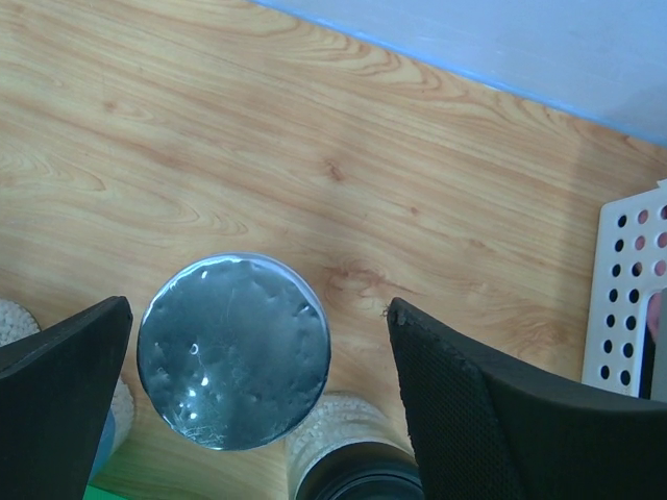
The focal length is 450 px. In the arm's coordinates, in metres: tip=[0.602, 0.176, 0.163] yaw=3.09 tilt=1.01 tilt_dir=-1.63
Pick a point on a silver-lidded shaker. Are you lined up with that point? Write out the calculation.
Silver-lidded shaker: pixel (235, 349)
Where the gripper would land if lowered vertically: (254, 305)
Error right in the image ≈ -0.005 m
Error up in the image ≈ -0.012 m
Image right, in the arm's axes = (cos(yaw), sin(yaw)) = (cos(3.09), sin(3.09)) = (-0.999, 0.052)
Image up, in the arm's axes = (-sin(yaw), cos(yaw)) = (-0.052, -0.999)
Move = error right × image right + error up × image up = -0.005 × (-0.999, 0.052) + (-0.012) × (-0.052, -0.999) = (0.006, 0.012) m
Target = tip + move = (0.602, 0.176) + (0.006, 0.012) = (0.608, 0.188) m
Length of the move = √(0.006² + 0.012²) = 0.013 m
Lined up (within 0.02 m)? 0.013 < 0.02, so yes
